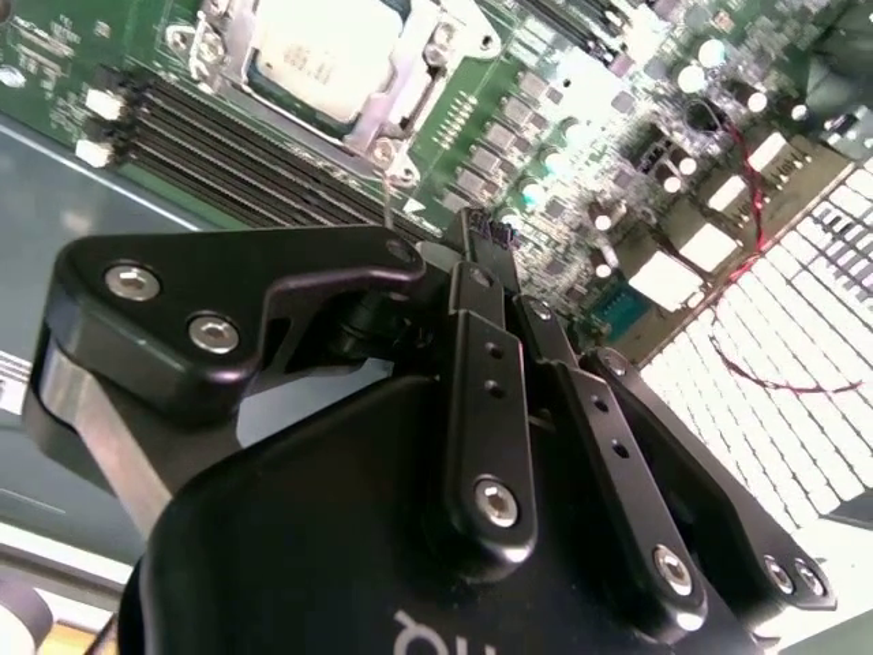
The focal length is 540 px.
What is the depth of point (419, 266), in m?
0.12
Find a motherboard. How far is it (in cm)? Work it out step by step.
Location: (598, 123)
Edge pixels: (134, 180), (838, 180)
Size in the image = 838 - 134 = 704 px
True size ~ 25.8 cm
Depth = focal length * true size / size in the image = 540 * 25.8 / 704 = 19.8 cm
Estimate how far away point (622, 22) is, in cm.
17.2
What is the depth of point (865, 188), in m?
0.16
